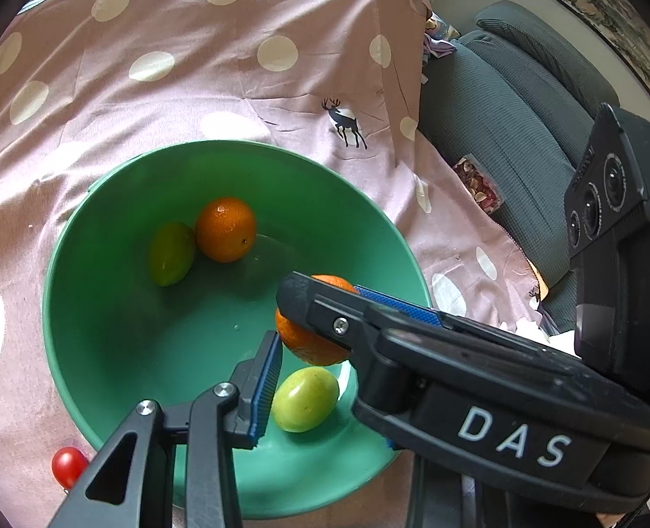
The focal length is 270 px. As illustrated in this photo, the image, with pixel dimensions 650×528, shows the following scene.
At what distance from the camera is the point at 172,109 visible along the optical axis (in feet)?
0.823

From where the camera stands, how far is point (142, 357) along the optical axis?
0.129m

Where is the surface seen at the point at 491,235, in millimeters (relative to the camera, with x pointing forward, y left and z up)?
(468, -337, 60)

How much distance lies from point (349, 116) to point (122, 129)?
336 mm

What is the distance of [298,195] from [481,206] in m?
0.431

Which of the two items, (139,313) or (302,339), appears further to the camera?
(139,313)

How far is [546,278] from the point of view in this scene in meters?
0.448

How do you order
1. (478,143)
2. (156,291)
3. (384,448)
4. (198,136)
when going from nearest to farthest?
(384,448) → (156,291) → (198,136) → (478,143)

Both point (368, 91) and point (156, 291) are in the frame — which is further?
point (368, 91)

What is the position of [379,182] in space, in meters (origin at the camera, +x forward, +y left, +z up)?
(0.376, -0.079, 0.119)

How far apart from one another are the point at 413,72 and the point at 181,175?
518 mm

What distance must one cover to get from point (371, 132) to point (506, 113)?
15.38 inches

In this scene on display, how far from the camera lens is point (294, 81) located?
13.91 inches

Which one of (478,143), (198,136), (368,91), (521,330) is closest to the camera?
(198,136)

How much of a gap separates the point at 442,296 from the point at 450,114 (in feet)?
1.453

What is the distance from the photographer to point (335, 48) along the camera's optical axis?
0.346 m

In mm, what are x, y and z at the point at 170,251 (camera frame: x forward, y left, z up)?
(152, 99, 8)

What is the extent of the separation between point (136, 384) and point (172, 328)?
0.152 feet

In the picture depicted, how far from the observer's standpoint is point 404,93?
45.3cm

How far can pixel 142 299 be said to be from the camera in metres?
0.144

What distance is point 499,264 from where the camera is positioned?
1.536 feet

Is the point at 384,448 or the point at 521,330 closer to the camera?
the point at 384,448

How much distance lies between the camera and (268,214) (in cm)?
19.8
